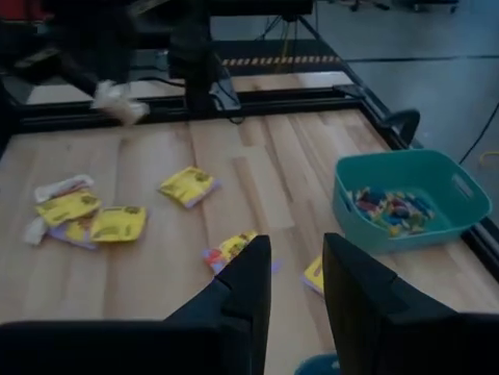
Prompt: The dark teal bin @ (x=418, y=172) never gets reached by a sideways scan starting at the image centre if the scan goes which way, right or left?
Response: Left.

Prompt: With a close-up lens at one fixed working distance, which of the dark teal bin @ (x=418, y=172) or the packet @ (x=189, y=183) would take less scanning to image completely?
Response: The packet.

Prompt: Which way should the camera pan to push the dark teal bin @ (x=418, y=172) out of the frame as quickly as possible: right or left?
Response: Left.

